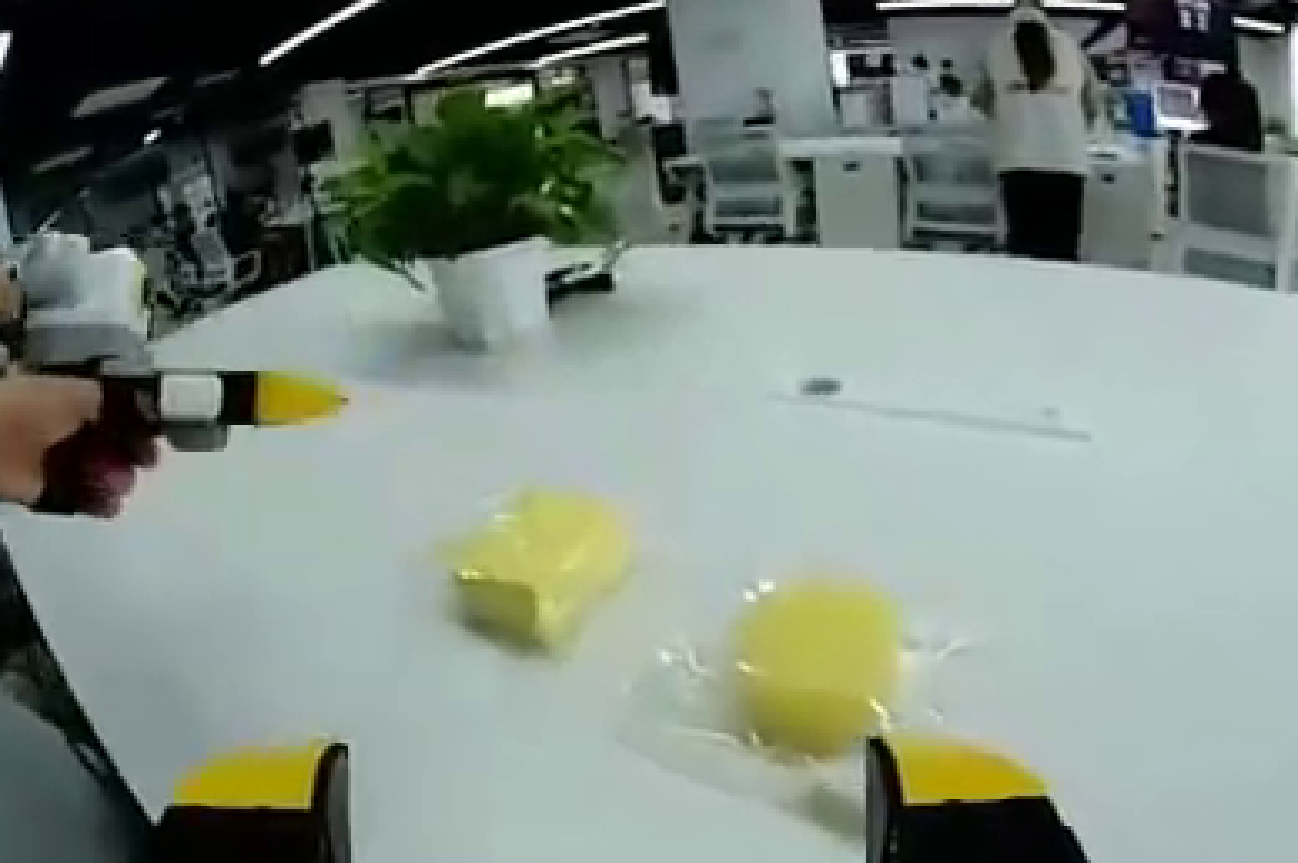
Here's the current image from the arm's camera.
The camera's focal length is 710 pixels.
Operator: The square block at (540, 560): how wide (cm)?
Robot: 10.3 centimeters
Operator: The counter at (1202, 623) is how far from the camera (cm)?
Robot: 27.4 centimeters
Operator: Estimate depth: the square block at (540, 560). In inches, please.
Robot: 15.2 inches
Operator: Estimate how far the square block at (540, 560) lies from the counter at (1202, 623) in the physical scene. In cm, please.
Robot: 38.0 centimeters
